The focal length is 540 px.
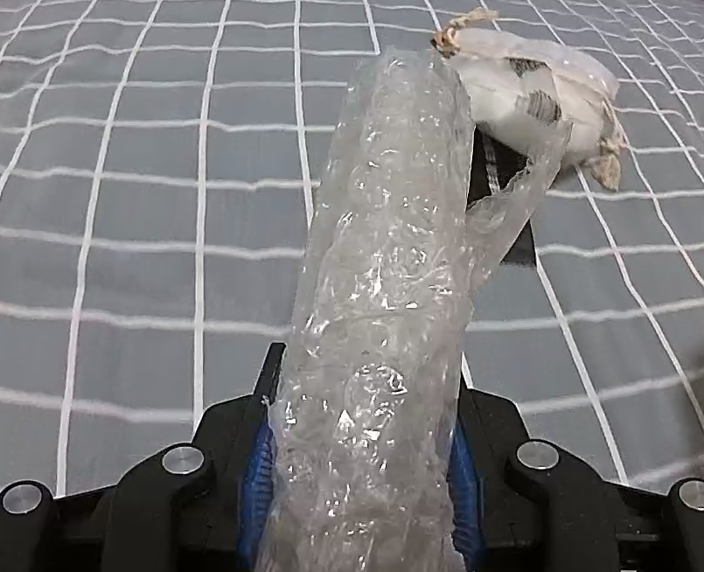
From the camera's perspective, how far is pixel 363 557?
82 mm

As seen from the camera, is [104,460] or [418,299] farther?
[104,460]

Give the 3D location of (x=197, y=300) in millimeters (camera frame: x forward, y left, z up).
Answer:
(204, 60, -6)

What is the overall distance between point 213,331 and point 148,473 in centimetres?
12.6

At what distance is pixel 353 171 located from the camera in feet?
0.375

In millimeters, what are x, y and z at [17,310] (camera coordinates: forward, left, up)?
(182, 131, -12)

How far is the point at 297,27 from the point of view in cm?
32.2

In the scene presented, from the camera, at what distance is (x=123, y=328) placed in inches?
7.49

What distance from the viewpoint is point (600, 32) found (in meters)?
0.388

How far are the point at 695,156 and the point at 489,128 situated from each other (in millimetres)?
181

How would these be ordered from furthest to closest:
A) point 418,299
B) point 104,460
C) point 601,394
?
point 601,394, point 104,460, point 418,299

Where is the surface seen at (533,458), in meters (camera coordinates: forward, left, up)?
(0.078, -0.028, -0.027)

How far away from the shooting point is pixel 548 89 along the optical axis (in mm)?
244

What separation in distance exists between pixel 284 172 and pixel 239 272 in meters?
0.058

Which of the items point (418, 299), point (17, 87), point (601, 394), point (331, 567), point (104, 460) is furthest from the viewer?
point (17, 87)

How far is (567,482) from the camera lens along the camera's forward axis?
0.072 meters

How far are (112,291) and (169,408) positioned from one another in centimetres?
5.5

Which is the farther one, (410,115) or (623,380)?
(623,380)

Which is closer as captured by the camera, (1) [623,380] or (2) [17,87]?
(1) [623,380]

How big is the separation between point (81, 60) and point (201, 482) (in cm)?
29.2

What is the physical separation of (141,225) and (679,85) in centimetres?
40.8

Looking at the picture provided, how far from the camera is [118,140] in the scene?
240 millimetres

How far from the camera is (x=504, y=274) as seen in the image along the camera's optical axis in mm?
229
